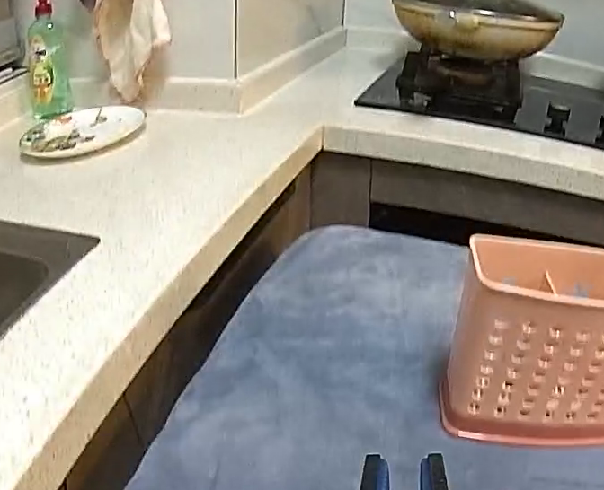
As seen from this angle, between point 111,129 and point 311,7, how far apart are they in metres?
0.505

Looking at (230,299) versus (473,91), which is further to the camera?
(473,91)

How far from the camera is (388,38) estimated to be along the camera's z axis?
1.287 meters

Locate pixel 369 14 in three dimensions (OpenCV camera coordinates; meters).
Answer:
(0.145, -0.570, 1.274)

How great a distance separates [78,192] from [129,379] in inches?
12.11

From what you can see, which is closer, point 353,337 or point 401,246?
point 353,337

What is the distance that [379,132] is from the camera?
793mm

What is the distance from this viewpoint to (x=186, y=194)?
62.2 centimetres

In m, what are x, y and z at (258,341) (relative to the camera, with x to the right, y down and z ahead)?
(-0.040, 0.085, 0.492)

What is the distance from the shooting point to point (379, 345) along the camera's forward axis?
19.14 inches

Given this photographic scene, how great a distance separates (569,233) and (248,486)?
63.6 centimetres

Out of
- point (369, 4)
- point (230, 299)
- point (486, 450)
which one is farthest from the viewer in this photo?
point (369, 4)

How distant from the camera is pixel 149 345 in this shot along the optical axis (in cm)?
45.2

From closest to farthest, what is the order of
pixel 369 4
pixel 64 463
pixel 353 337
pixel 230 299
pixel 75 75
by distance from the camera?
1. pixel 64 463
2. pixel 353 337
3. pixel 230 299
4. pixel 75 75
5. pixel 369 4

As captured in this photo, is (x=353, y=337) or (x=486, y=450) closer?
(x=486, y=450)

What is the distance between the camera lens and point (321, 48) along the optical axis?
1.156m

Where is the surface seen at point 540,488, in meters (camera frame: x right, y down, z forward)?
(0.171, 0.176, 0.347)

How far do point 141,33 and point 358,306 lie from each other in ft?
1.810

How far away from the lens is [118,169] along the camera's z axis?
2.283 ft

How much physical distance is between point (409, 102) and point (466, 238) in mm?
247

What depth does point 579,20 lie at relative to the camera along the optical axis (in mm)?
1096

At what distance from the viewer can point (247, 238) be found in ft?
2.095

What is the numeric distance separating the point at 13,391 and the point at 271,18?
750mm
